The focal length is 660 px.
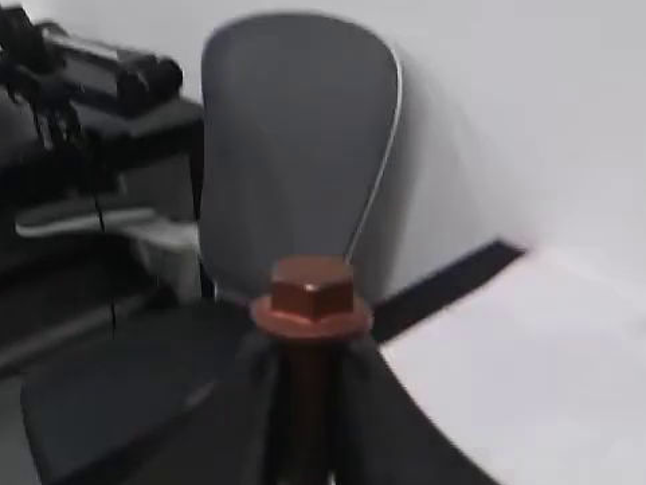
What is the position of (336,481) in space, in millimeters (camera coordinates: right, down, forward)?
(2, 39, 111)

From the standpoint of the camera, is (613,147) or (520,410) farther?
(613,147)

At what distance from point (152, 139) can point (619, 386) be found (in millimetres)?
986

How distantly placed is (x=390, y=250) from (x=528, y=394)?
18.74 inches

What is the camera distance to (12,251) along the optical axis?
213.9cm

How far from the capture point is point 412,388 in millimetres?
687

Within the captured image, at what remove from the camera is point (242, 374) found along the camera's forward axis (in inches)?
3.86

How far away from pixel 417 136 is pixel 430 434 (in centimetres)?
93.5

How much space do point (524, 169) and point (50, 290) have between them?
5.363ft

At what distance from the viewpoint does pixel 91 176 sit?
1270mm

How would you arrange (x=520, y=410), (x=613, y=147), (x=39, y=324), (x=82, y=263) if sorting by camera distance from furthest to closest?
(x=82, y=263) → (x=39, y=324) → (x=613, y=147) → (x=520, y=410)

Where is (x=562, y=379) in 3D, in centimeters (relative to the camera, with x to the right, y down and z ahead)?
(24.2, 13.8, 69.6)

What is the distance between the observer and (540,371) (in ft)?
2.316

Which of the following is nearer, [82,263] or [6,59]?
[6,59]

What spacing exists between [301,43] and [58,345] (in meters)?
1.208

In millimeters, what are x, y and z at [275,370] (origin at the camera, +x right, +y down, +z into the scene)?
(-7, 19, 101)

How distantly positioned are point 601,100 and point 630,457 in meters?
0.391

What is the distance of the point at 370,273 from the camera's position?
1181 millimetres

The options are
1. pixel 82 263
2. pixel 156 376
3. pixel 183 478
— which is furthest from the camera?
pixel 82 263

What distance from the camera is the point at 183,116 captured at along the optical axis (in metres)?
1.414

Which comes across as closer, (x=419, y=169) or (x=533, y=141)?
(x=533, y=141)

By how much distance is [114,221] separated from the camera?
124.2 cm

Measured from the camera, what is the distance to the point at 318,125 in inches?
39.92
